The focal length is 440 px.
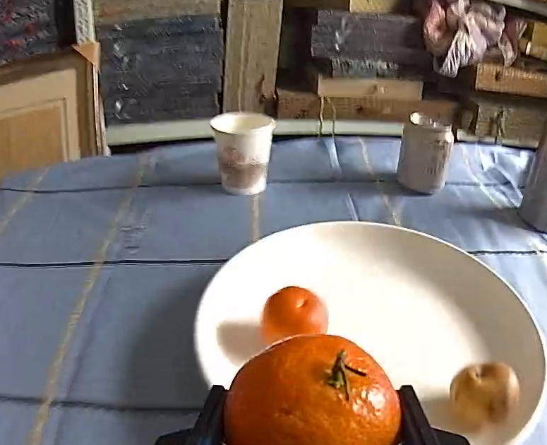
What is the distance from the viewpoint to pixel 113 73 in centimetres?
124.4

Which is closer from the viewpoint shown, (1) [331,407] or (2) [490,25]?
(1) [331,407]

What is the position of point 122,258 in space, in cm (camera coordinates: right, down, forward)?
(-14.9, 3.1, 41.0)

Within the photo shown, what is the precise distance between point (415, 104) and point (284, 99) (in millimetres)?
430

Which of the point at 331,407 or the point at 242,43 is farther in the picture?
the point at 242,43

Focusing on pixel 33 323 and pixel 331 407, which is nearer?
pixel 331 407

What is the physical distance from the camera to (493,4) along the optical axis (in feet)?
3.97

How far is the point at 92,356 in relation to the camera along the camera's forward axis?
0.30 metres

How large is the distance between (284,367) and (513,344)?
26.9 centimetres

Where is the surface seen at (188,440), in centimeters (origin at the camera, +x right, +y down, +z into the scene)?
(-2.0, 4.7, 8.5)

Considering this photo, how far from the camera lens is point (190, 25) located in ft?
3.97

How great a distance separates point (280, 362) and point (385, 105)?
137.0 centimetres

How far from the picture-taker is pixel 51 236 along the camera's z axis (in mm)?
443

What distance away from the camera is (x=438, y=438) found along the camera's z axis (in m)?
0.08

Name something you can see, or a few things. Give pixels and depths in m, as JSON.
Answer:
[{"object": "small tangerine", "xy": [294, 313], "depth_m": 0.279}, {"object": "can", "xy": [425, 150], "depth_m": 0.501}, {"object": "white plate", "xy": [388, 263], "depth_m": 0.383}, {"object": "paper cup", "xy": [241, 150], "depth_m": 0.486}, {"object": "small brown fruit", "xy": [485, 392], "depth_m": 0.223}]

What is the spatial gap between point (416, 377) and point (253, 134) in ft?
1.02

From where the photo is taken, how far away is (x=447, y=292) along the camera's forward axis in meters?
0.35

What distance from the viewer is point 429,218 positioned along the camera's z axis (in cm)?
47.9
